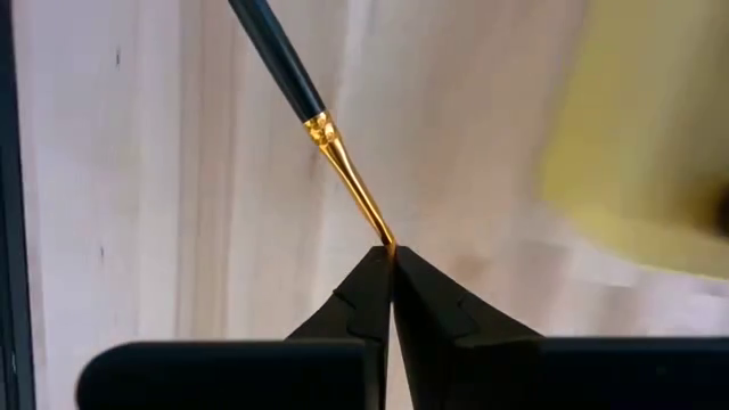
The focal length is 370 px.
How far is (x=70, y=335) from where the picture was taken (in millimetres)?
189

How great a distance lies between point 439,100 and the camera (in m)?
0.176

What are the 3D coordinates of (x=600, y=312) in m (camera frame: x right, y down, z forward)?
(0.134, 0.063, 0.207)

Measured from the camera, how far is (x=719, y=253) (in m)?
0.203

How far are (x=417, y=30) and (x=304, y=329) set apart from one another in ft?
0.489

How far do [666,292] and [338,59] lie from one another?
21.9cm

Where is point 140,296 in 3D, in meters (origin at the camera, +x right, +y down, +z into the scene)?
(-0.113, 0.048, 0.187)

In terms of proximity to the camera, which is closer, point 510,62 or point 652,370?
point 652,370

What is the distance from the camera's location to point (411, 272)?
0.087 metres

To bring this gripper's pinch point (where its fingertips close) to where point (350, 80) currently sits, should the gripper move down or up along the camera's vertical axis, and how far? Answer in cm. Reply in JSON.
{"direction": "up", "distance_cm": 7.4}

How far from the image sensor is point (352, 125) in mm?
175

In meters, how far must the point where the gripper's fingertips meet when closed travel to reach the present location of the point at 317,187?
0.083

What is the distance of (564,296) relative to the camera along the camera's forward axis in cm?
20.3

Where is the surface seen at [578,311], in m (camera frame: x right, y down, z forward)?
(0.121, 0.062, 0.206)

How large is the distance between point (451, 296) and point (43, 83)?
7.68 inches

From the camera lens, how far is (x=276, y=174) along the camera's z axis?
0.585 ft

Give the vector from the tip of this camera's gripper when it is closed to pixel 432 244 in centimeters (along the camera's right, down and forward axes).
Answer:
(2.5, 0.4, 8.3)

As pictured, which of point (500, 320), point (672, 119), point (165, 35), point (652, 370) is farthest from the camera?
point (672, 119)

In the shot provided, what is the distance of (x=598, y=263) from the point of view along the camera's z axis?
20.0 cm

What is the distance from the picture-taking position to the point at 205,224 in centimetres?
18.1

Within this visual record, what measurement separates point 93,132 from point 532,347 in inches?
7.76

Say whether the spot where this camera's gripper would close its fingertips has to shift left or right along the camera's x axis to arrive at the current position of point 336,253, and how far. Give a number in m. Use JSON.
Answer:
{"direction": "left", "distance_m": 0.024}

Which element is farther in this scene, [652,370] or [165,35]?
[165,35]

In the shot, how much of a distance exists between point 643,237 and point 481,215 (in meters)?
0.092

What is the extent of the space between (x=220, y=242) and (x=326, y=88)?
9.1 cm

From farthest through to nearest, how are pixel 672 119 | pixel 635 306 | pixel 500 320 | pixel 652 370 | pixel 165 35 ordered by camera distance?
1. pixel 635 306
2. pixel 672 119
3. pixel 165 35
4. pixel 500 320
5. pixel 652 370

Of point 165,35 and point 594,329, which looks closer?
point 165,35
